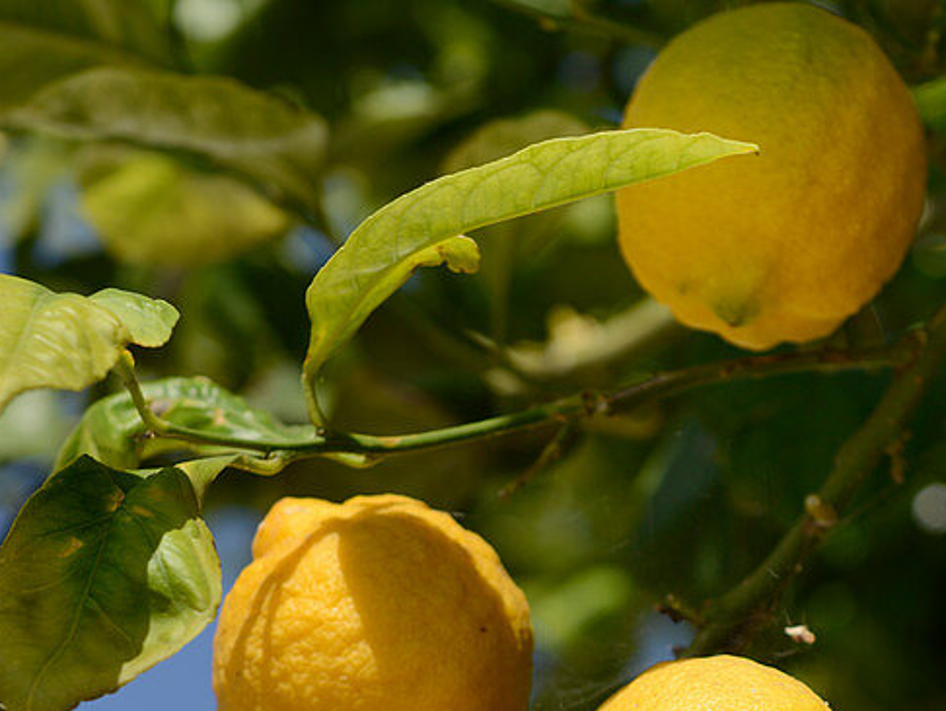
From the camera's viewpoint, the closer of the twig at (544, 408) and the sunlit leaf at (477, 209) is the sunlit leaf.
The estimated depth of the spot at pixel (822, 275) from the camera is 0.599 m.
The distance of the sunlit leaf at (477, 209) from the spot at pixel (456, 598) is about 0.100 m.
The actual distance between the twig at (544, 408) and the spot at pixel (865, 160) is close to 0.087 m.
The image puts the spot at pixel (456, 598) at a depth of 0.587 m.
